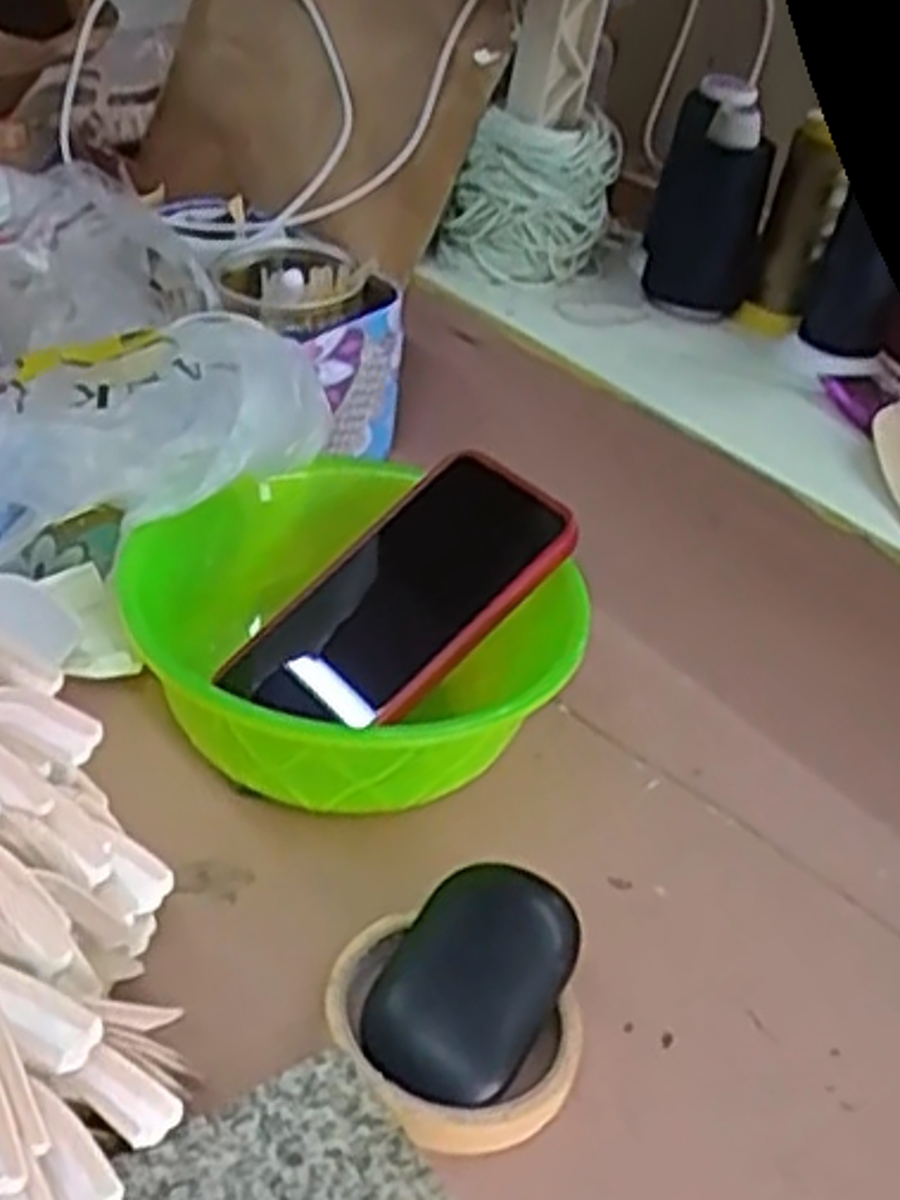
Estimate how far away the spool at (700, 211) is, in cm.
76.6
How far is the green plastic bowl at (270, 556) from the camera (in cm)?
57.5
